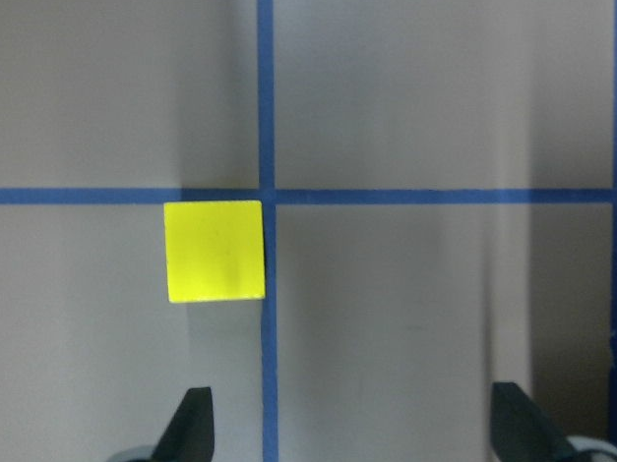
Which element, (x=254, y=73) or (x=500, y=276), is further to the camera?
(x=500, y=276)

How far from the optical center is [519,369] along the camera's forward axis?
0.308 m

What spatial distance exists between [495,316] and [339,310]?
10.6cm

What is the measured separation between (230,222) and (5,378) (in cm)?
17.6

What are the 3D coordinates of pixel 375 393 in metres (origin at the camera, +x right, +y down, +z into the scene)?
(0.044, 0.107, 0.299)

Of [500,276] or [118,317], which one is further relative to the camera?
[500,276]

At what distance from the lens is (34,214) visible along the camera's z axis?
27.4 centimetres

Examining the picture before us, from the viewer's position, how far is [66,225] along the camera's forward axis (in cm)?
27.6

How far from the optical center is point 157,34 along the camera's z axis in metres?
0.275

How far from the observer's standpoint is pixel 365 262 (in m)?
0.294

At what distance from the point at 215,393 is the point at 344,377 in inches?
3.26

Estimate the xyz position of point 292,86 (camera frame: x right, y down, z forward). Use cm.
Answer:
(-1.0, -9.0, 28.4)

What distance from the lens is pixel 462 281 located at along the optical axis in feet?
0.989

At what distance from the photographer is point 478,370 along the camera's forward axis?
305mm

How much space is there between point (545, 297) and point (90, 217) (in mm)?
299

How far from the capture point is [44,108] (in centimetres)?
27.1

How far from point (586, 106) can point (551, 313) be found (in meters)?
0.141

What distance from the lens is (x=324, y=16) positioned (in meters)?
0.284

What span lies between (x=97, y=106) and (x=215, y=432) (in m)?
0.214

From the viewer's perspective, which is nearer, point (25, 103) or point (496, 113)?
point (25, 103)

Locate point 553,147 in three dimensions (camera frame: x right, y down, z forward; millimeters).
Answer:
(164, -56, 303)
